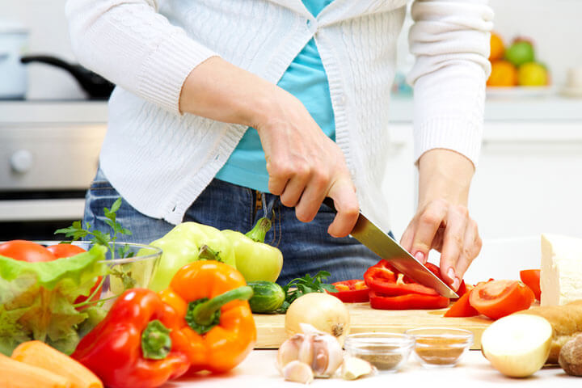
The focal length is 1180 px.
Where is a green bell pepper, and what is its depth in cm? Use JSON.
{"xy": [189, 250], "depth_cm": 134.8}
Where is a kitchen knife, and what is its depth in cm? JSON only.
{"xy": [394, 254], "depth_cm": 140.7}
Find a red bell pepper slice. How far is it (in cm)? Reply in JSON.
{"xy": [406, 301], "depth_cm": 141.6}
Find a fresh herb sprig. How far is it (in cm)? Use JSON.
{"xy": [100, 235], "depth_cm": 120.4}
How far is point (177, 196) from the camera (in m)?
1.577
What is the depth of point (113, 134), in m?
1.680
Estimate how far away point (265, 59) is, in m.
1.560
